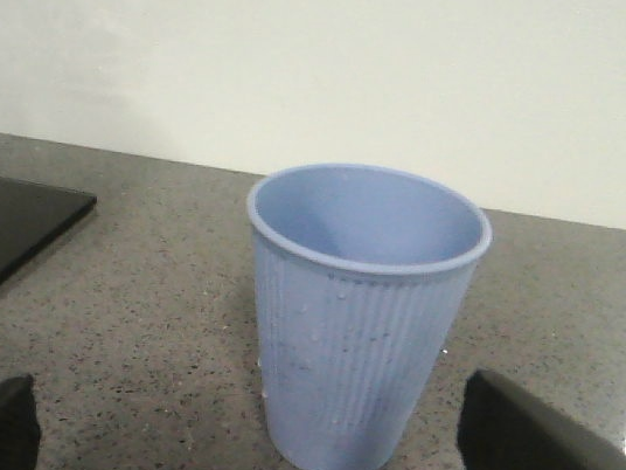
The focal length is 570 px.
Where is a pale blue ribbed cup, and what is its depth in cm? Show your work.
Pixel: (370, 250)
Opposite edges: (270, 433), (392, 169)
Size in the image = √((392 - 270)² + (433 - 169)²) = 291 px
Real size ≈ 11.9 cm
Depth = focal length · real size / size in the image = 570 · 11.9 / 291 = 23.3 cm
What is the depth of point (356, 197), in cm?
23.4
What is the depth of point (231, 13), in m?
0.443
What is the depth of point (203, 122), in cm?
49.1
